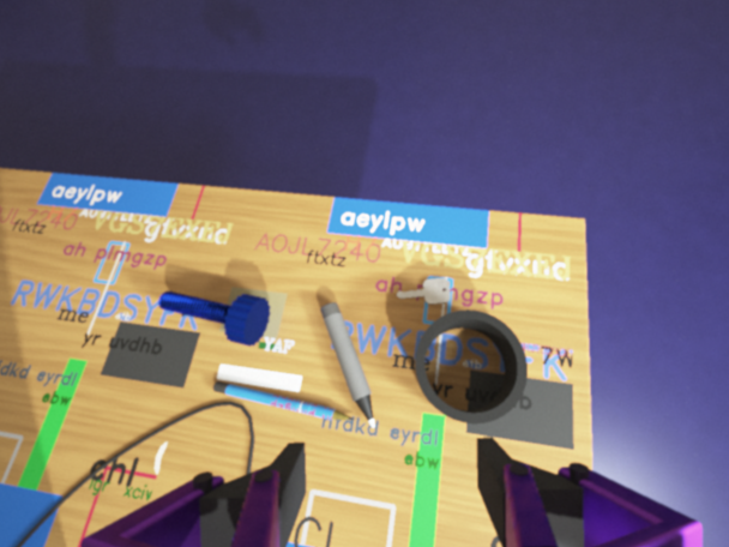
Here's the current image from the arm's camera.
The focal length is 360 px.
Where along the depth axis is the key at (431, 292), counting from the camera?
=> The depth of the key at (431, 292) is 0.365 m.
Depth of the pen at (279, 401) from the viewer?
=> The photo places the pen at (279, 401) at a depth of 0.347 m.
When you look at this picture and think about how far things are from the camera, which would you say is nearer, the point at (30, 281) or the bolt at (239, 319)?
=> Between the point at (30, 281) and the bolt at (239, 319), the one more in the foreground is the bolt at (239, 319).
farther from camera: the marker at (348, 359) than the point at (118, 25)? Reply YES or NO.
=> NO
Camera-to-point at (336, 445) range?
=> The camera sees the point at (336, 445) at a depth of 0.337 m.
